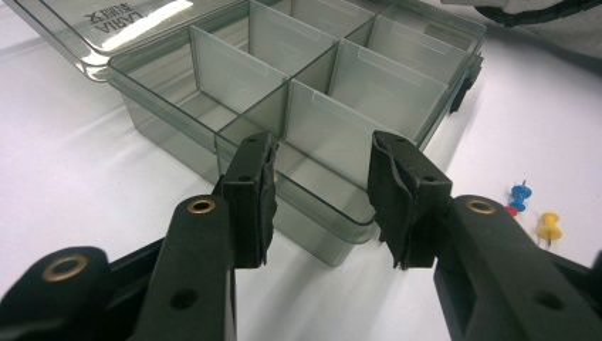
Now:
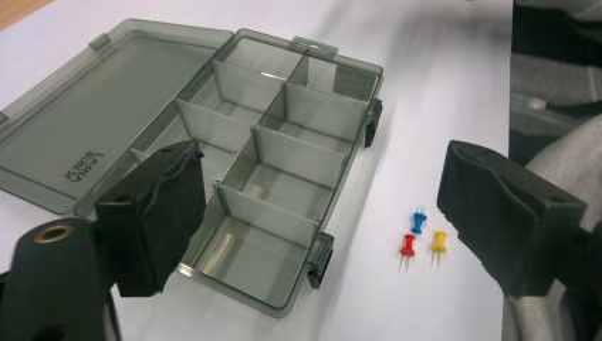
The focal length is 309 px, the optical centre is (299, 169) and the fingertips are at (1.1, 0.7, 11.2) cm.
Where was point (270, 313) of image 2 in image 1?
[344, 232]
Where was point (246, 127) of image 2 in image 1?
[327, 39]
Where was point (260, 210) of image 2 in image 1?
[334, 128]
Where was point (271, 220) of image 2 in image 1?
[342, 149]
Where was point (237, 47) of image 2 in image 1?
out of view
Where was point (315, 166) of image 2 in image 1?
[400, 107]
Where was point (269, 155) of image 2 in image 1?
[341, 88]
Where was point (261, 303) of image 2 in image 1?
[337, 212]
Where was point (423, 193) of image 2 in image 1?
[522, 171]
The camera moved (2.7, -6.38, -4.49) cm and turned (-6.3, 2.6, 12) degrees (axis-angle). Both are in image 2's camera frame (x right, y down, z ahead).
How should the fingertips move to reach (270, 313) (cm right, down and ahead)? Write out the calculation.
Same point in image 1: (344, 232)
Lens distortion: small
Corrected for the turn = (344, 232) rotated by (6.3, -2.6, -12) degrees = (338, 188)
Disparity in y = 188 - 313 = -125 px
Pixels from centre = 188 - 169 = 19 px
Depth = (focal length × move down - pixels from centre × move ahead) / disparity = (309 × (-6.38) - 19 × (-4.49)) / (-125) = (-1971.42 - (-85.31)) / (-125) = -1886.11 / (-125) = 15.1 cm
Right of the camera = (x - centre x) × depth / focal length = (270 - 299) × 15.1 / 309 = -1.4 cm
Down from the camera = (y - centre y) × depth / focal length = (313 - 169) × 15.1 / 309 = 7.0 cm
From the fingertips = (right, down, depth) - fingertips = (-1.4, 7.0, 15.1) - (1.1, 0.7, 11.2) = (-2.5, 6.3, 3.9) cm
Would closing now pinch that exact spot? no
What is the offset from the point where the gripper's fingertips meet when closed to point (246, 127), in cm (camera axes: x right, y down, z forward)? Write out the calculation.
Same point in image 1: (327, 39)
Lens distortion: small
Corrected for the turn = (327, 39) rotated by (6.3, -2.6, -12) degrees = (281, -4)
Disparity in y = -4 - 127 = -131 px
Pixels from centre = -4 - 169 = -173 px
Depth = (focal length × move down - pixels from centre × move ahead) / disparity = (309 × (-6.38) - (-173) × (-4.49)) / (-131) = (-1971.42 - 776.77) / (-131) = -2748.19 / (-131) = 21.0 cm
Right of the camera = (x - centre x) × depth / focal length = (246 - 299) × 21.0 / 309 = -3.6 cm
Down from the camera = (y - centre y) × depth / focal length = (127 - 169) × 21.0 / 309 = -2.9 cm
From the fingertips = (right, down, depth) - fingertips = (-3.6, -2.9, 21.0) - (1.1, 0.7, 11.2) = (-4.7, -3.6, 9.8) cm
Would closing now pinch that exact spot? no
